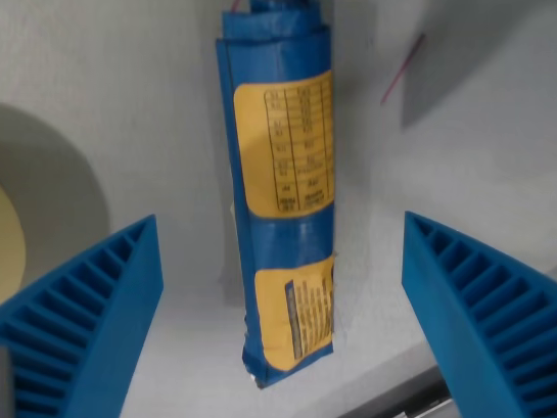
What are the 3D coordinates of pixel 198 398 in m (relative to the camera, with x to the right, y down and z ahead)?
(-0.038, 0.090, 0.294)

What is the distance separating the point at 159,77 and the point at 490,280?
15.4 cm

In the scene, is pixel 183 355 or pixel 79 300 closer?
pixel 79 300

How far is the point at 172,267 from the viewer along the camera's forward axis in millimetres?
264

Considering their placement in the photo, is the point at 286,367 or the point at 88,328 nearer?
the point at 88,328

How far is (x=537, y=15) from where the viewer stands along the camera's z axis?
0.727 ft

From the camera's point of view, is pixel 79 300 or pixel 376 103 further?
pixel 376 103

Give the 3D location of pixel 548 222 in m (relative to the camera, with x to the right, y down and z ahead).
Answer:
(0.111, 0.006, 0.256)

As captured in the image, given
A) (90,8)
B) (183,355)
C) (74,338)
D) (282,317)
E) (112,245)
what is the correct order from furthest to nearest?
1. (183,355)
2. (282,317)
3. (90,8)
4. (112,245)
5. (74,338)

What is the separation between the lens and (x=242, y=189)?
22.4 cm

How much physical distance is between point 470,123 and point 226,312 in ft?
0.426

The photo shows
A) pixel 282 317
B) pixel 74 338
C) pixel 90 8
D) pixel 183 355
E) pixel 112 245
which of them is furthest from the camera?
pixel 183 355

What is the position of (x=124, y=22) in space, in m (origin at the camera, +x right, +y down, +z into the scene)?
(-0.055, -0.066, 0.223)

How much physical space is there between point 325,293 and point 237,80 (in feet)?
0.294

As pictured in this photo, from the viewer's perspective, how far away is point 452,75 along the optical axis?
231 mm

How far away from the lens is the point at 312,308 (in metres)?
0.242

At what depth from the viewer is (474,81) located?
23.2 centimetres

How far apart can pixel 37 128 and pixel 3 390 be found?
16.9cm

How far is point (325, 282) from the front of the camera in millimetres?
239

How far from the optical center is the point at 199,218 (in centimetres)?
25.5

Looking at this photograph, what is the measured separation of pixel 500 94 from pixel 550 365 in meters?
0.157

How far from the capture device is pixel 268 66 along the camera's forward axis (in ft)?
0.653
